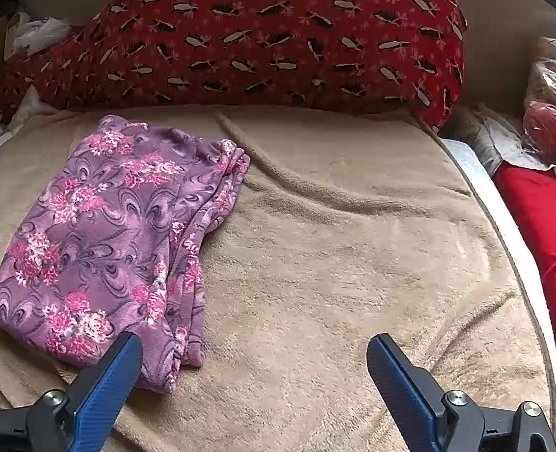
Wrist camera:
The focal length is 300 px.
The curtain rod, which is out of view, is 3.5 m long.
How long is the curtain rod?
The curtain rod is 3.5 m long.
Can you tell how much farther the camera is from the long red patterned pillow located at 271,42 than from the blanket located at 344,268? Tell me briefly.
Depth difference is 23.0 cm.
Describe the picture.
A folded purple floral cloth lies on a tan blanket in front of a long red patterned bundle, with two gripper fingers at the bottom edge.
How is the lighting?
Bright and fairly even
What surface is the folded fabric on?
A tan, blanket-like cloth
